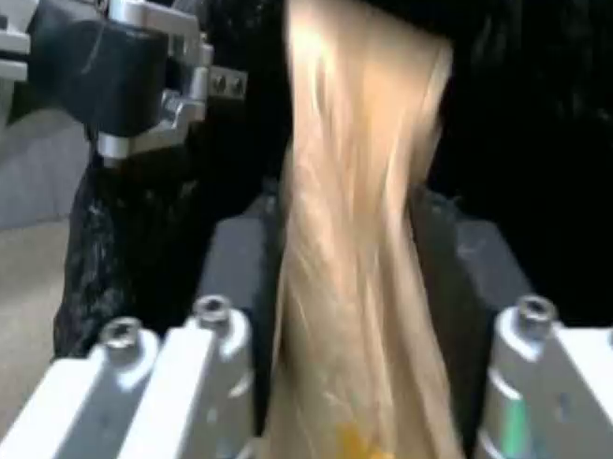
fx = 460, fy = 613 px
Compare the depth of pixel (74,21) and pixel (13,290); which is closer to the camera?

Pixel (74,21)

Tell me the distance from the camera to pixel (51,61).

Approximately 14.1 centimetres

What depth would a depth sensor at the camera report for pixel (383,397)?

Approximately 11.2 centimetres

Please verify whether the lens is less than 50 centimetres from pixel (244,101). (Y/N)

Y

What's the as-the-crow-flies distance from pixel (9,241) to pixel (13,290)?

Approximately 8.1 centimetres

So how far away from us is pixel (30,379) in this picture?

Approximately 55.1 centimetres

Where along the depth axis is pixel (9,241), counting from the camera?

Approximately 68.7 centimetres

